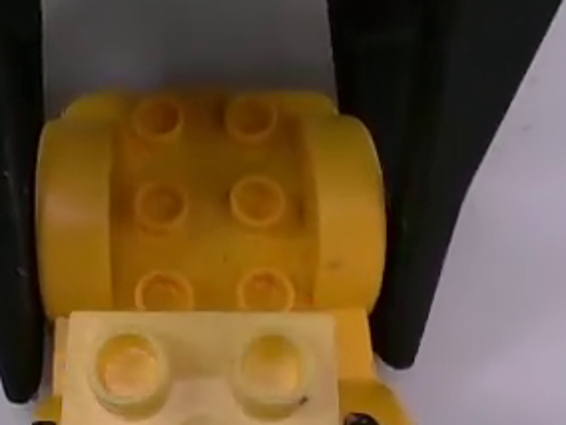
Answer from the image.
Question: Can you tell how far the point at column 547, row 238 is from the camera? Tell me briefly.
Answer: Looks like 165 millimeters.

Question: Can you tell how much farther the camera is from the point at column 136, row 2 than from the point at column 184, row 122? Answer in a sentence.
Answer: I'd say 43 millimeters.

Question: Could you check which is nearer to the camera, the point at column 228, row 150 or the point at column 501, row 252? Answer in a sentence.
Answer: It's the point at column 228, row 150.

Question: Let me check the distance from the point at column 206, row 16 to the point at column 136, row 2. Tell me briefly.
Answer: Somewhere around 16 millimeters.

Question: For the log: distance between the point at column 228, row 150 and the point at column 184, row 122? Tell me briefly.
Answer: Roughly 9 millimeters in a straight line.

